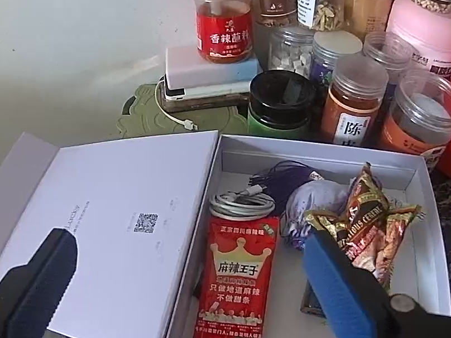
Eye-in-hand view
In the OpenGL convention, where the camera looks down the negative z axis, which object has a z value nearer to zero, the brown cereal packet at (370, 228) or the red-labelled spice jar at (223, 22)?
the brown cereal packet

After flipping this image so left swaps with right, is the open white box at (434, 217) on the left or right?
left

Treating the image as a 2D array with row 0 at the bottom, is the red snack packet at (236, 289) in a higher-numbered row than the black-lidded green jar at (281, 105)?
no

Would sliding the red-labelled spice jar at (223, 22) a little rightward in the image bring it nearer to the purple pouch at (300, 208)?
yes

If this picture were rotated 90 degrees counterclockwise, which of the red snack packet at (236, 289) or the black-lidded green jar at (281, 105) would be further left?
the black-lidded green jar

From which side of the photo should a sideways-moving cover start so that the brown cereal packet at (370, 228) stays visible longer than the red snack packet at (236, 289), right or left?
left

